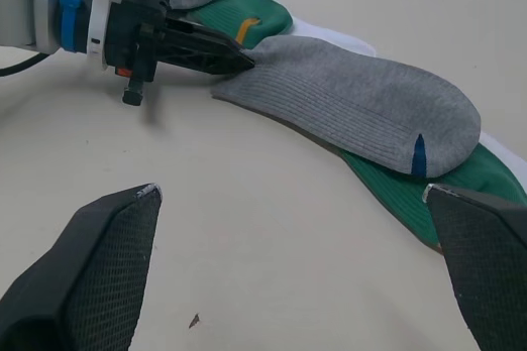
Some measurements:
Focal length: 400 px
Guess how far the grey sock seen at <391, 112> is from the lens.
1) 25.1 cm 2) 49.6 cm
1
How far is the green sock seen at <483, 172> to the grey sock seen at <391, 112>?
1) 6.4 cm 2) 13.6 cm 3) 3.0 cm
1
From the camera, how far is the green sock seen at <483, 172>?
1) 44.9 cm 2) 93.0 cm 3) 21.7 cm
3
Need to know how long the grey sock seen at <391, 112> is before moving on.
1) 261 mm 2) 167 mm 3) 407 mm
2
